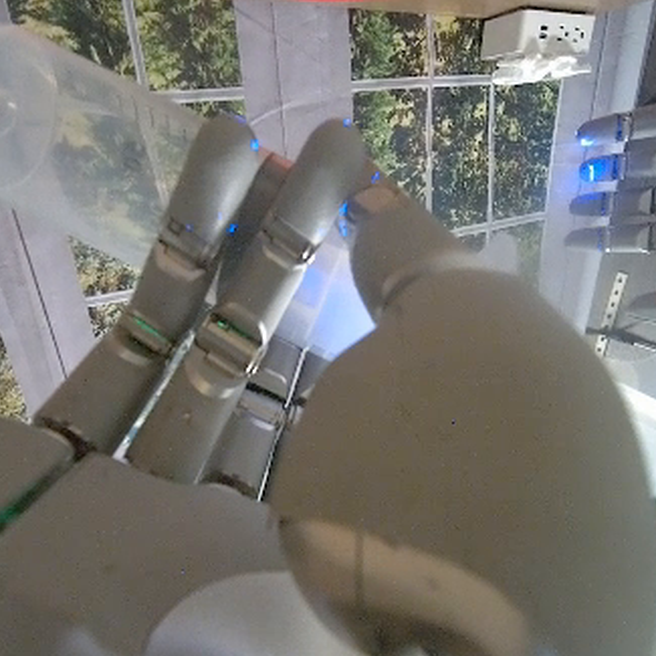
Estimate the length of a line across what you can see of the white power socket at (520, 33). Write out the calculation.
True size ≈ 14.6 cm
Edges: (482, 35), (591, 30)
Size in the image = √((591 − 482)² + (35 − 30)²) = 109 px
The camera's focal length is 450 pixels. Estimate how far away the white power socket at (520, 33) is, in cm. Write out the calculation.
Distance = focal length × true size / size in the image = 450 × 14.6 / 109 = 60.3 cm
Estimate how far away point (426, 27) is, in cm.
59.7
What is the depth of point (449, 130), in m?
0.658
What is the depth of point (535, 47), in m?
0.595
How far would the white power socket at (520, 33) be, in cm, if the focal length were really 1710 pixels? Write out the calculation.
Distance = focal length × true size / size in the image = 1710 × 14.6 / 109 = 229.0 cm
